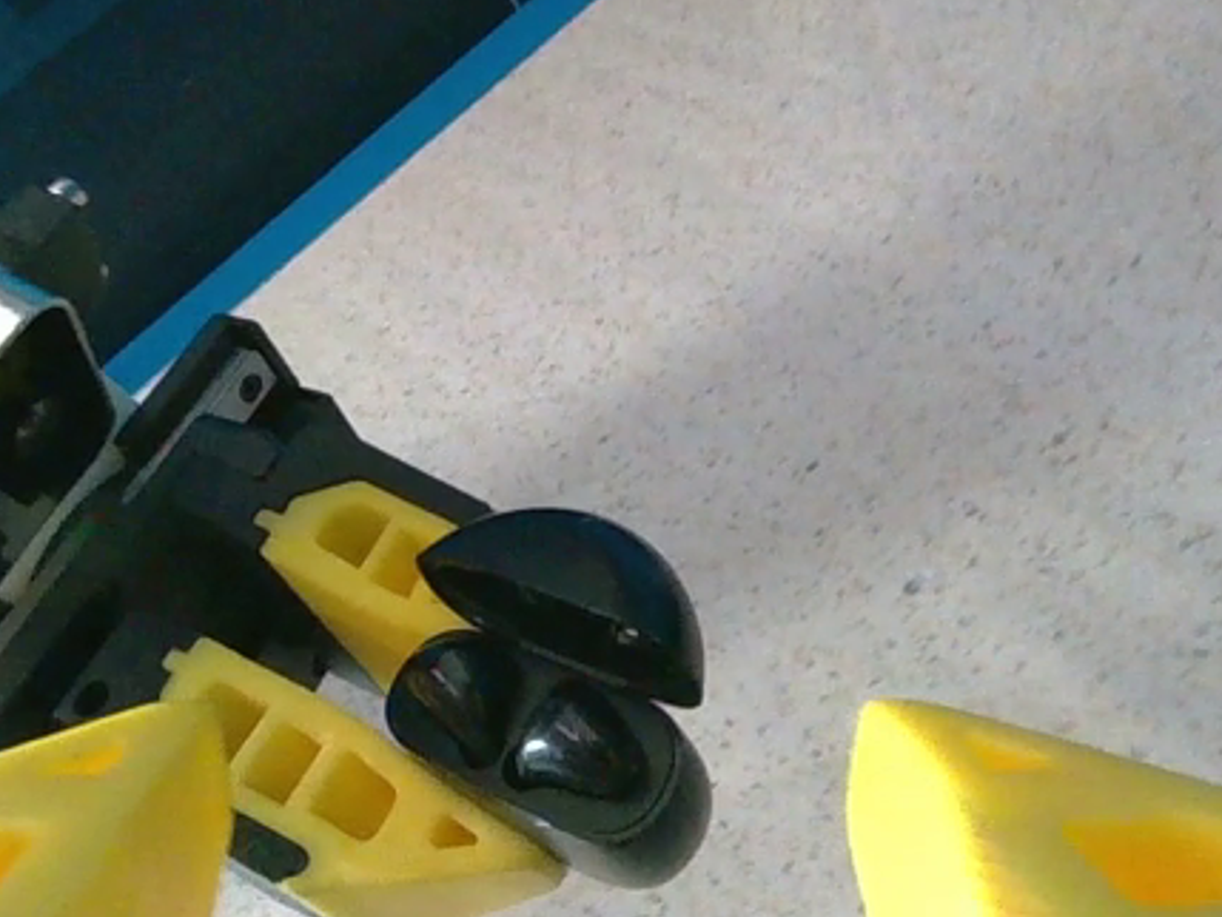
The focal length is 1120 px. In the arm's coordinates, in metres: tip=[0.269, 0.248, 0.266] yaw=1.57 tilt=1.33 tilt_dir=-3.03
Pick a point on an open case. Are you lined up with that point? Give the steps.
Open case: at (602, 790)
Going straight down, the gripper lands: below the image
Gap right in the image ≈ -0.013 m
Gap up in the image ≈ 0.021 m
Image right, in the arm's axes = (cos(yaw), sin(yaw)) = (cos(1.57), sin(1.57)) = (0.001, 1.000)
Image up, in the arm's axes = (-sin(yaw), cos(yaw)) = (-1.000, 0.001)
Move = gap right * image right + gap up * image up = -0.013 * (0.001, 1.000) + 0.021 * (-1.000, 0.001) = (-0.021, -0.013) m
New position = tip + move = (0.269, 0.248) + (-0.021, -0.013) = (0.248, 0.235) m
Distance to move = sqrt((-0.021)^2 + (-0.013)^2) = 0.025 m
Lined up (within 0.02 m)? 0.025 >= 0.02, so no
